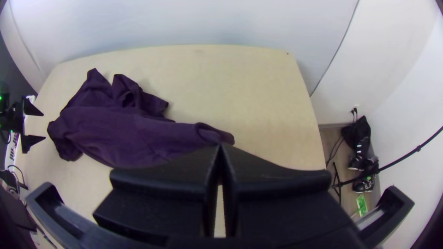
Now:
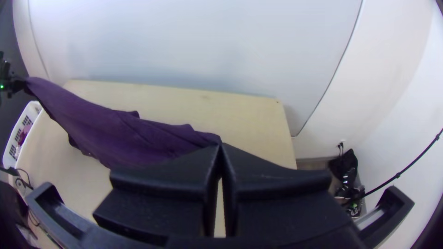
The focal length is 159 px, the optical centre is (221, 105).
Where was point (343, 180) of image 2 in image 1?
[356, 150]
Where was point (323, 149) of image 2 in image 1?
[337, 114]
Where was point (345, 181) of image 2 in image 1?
[359, 151]
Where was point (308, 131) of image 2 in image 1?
[322, 93]
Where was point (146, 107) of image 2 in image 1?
[130, 71]
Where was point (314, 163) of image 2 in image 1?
[326, 130]
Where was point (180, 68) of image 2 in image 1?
[168, 22]
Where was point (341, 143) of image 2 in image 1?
[355, 108]
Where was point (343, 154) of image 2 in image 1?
[357, 120]
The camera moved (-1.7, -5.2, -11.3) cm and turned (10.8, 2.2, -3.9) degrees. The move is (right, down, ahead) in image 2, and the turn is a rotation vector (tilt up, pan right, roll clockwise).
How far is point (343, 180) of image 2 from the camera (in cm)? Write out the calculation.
Match in image 1: (356, 150)
Lens distortion: too large to triangulate
Depth by eye ≈ 109.5 cm
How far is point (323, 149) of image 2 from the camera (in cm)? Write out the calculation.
Match in image 1: (337, 114)
Lens distortion: too large to triangulate
Depth by eye ≈ 111.9 cm
